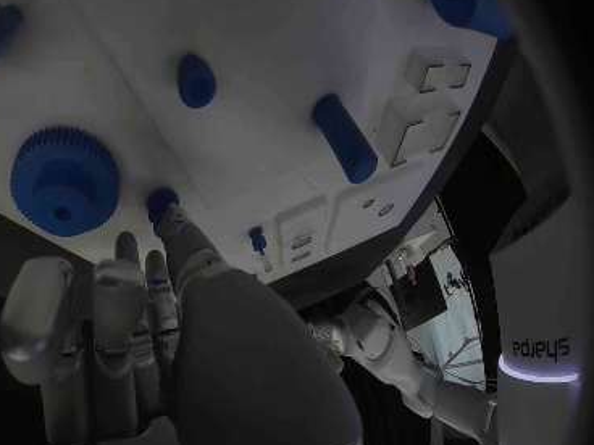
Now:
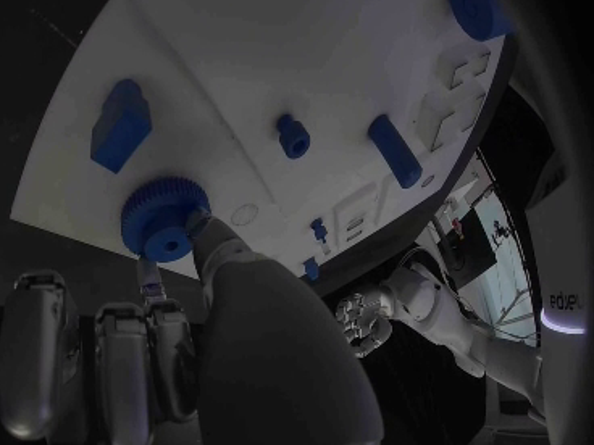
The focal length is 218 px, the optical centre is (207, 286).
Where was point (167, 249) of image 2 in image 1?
[57, 216]
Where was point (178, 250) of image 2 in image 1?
[72, 222]
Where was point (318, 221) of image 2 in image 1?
[258, 230]
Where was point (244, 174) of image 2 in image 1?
[153, 143]
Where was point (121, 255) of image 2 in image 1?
[20, 223]
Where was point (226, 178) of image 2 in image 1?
[130, 143]
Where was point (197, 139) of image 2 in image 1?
[90, 85]
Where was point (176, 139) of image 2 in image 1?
[66, 82]
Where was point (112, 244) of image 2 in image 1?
[7, 206]
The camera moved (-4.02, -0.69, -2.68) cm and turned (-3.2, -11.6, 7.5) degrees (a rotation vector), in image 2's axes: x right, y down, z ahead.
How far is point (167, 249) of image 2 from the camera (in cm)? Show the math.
In image 1: (57, 216)
Lens distortion: too large to triangulate
Depth by eye ≈ 14.3 cm
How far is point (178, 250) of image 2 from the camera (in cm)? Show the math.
In image 1: (72, 222)
Lens distortion: too large to triangulate
Depth by eye ≈ 14.6 cm
